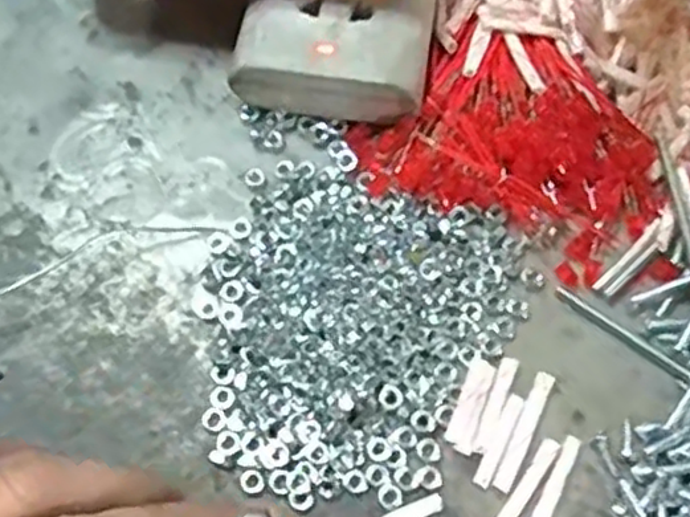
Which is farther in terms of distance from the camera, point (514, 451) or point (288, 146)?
point (288, 146)

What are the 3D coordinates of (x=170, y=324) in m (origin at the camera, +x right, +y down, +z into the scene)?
(-0.055, 0.021, 0.255)

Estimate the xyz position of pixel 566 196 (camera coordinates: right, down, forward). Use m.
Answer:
(0.073, -0.020, 0.267)

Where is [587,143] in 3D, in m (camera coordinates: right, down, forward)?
(0.078, -0.037, 0.260)

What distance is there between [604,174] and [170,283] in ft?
0.473

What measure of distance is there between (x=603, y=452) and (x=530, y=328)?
4.3 centimetres

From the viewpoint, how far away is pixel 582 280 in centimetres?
26.1

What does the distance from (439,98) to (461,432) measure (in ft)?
0.357

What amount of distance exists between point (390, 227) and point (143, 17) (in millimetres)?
123

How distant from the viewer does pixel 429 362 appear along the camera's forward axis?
9.74 inches

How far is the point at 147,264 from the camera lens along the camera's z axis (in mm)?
261

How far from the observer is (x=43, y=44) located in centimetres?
28.8

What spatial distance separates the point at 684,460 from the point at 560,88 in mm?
120

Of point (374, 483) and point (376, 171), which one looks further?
point (376, 171)

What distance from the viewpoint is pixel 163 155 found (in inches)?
10.83

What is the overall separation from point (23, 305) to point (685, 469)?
8.13 inches

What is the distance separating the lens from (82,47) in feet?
0.943

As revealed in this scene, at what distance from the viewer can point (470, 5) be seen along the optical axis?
279 mm

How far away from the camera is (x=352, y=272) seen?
0.819ft

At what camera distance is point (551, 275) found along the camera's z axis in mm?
262

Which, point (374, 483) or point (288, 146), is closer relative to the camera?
point (374, 483)
